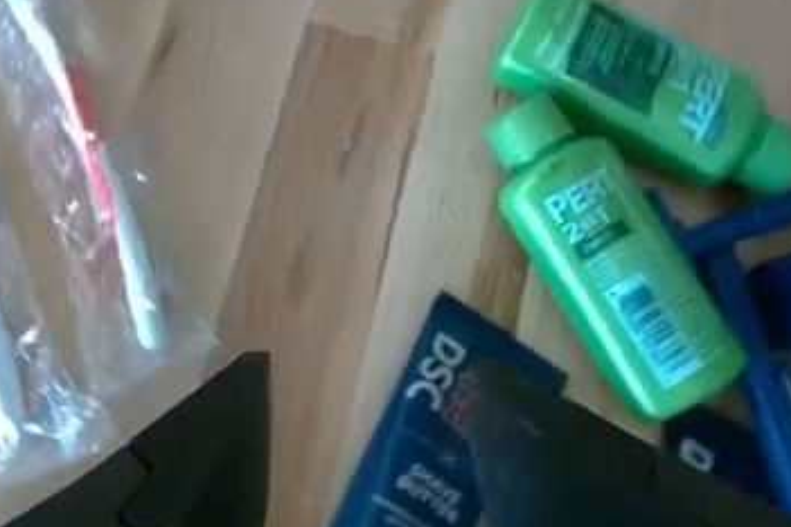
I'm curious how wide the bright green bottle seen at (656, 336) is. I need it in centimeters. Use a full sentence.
The physical width of the bright green bottle seen at (656, 336) comes out to 3.7 cm.
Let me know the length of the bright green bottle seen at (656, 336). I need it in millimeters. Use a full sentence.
The longest side of the bright green bottle seen at (656, 336) is approximately 96 mm.
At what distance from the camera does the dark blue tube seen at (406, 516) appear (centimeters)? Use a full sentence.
The camera sees the dark blue tube seen at (406, 516) at a depth of 18.5 cm.
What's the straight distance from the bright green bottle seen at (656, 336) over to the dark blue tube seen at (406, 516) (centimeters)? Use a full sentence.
From the bright green bottle seen at (656, 336) to the dark blue tube seen at (406, 516) it is 8.4 cm.
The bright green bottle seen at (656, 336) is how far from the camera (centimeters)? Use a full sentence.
From where the picture was taken, the bright green bottle seen at (656, 336) is about 19.9 cm away.
